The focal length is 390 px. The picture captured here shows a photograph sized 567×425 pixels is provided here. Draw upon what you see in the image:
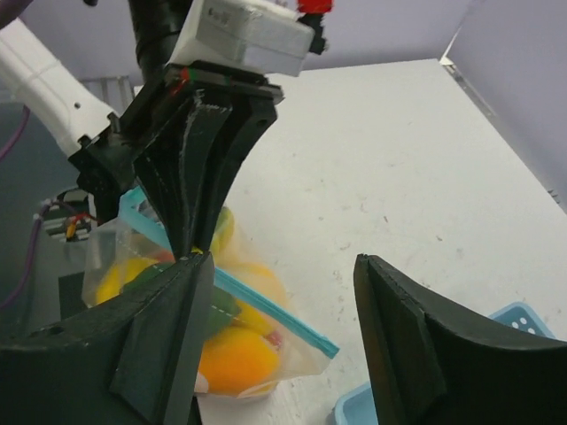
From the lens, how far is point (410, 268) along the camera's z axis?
0.58m

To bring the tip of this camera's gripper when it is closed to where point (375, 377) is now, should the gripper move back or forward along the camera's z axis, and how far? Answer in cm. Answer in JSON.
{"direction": "back", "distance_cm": 3.3}

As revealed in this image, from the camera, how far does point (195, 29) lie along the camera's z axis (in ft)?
0.62

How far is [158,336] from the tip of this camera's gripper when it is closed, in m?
0.07

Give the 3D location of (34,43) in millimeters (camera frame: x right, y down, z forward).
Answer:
(-266, -180, 411)

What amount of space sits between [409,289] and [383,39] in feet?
2.86

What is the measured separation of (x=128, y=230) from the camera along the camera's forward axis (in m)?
0.31

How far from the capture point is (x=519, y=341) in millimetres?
62

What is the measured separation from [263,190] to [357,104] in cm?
30.6

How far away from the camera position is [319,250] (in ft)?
1.91

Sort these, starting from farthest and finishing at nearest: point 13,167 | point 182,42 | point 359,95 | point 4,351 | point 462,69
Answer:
point 462,69 → point 359,95 → point 13,167 → point 182,42 → point 4,351

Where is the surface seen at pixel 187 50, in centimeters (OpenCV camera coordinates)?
(-5.0, -8.4, 20.0)

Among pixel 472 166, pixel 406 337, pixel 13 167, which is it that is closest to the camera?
pixel 406 337

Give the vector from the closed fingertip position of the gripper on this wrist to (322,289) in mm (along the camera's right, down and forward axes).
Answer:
(55, 92, 395)

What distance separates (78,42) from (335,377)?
2.200ft

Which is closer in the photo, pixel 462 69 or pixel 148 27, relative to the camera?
pixel 148 27

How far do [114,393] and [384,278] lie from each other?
0.07m

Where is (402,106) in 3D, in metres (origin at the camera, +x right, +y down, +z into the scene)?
(0.252, -0.223, 0.805)

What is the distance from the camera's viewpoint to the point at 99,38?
0.66 metres

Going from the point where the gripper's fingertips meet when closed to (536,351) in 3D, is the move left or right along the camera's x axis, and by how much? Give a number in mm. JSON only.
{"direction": "right", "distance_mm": 29}

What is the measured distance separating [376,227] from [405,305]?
1.781 feet

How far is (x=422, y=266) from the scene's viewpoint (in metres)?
0.59

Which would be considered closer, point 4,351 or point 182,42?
point 4,351

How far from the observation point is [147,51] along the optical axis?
242 mm

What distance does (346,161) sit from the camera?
69.1 centimetres

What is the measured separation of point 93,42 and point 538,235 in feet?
2.77

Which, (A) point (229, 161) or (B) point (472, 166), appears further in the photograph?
(B) point (472, 166)
